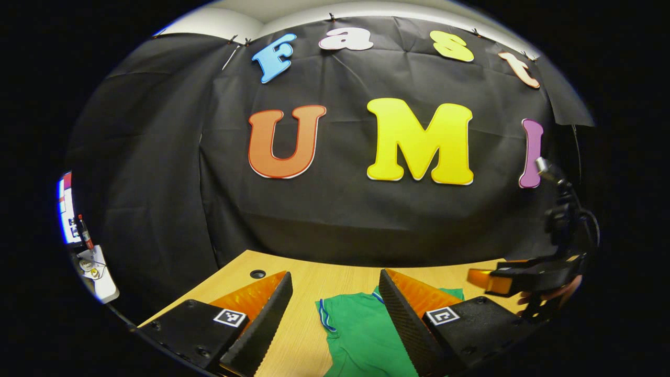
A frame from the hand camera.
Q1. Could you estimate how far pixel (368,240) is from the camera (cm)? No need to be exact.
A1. about 47 cm

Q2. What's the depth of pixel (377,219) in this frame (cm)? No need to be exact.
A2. about 45 cm

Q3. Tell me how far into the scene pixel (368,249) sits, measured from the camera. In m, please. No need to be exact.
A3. about 0.48 m

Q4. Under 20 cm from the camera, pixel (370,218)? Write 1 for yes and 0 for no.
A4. 0

